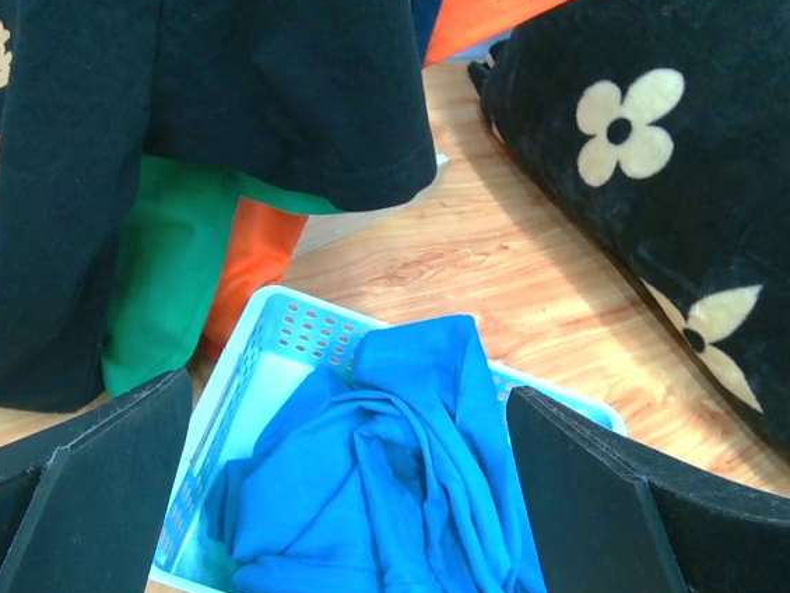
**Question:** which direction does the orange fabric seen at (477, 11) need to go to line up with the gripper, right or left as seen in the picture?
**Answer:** Left

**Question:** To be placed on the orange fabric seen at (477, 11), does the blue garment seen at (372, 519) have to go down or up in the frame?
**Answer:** Up

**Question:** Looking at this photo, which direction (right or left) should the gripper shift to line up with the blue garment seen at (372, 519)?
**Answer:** Right

